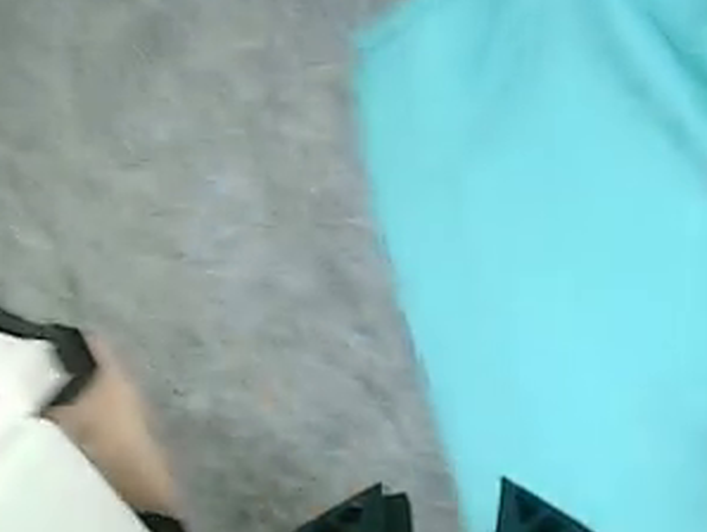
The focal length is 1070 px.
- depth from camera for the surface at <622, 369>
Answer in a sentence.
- The photo places the surface at <622, 369> at a depth of 20 centimetres.
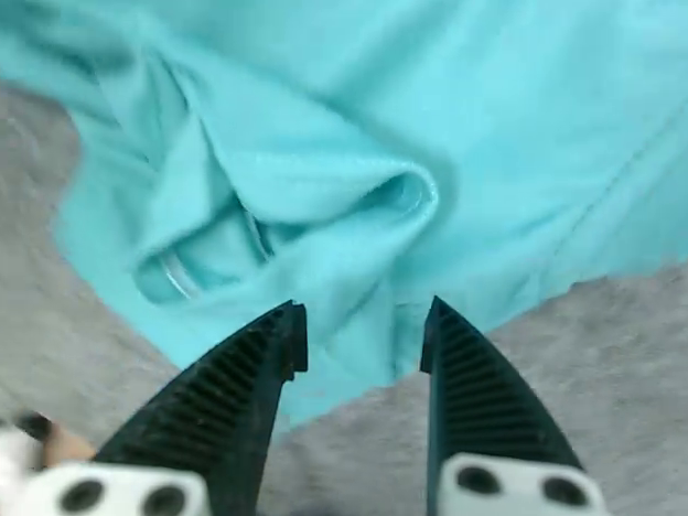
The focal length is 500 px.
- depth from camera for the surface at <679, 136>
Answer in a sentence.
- The photo places the surface at <679, 136> at a depth of 15 centimetres.
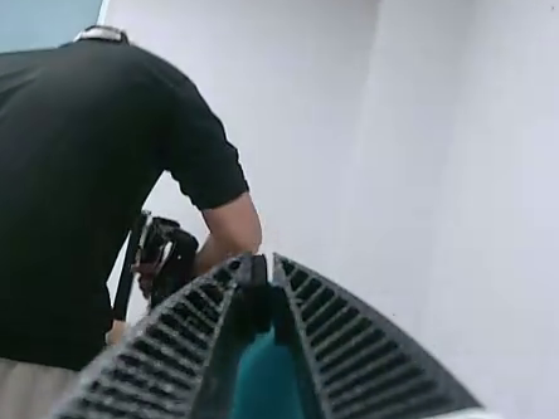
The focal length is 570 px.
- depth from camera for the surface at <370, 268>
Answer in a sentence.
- The photo places the surface at <370, 268> at a depth of 123 centimetres.
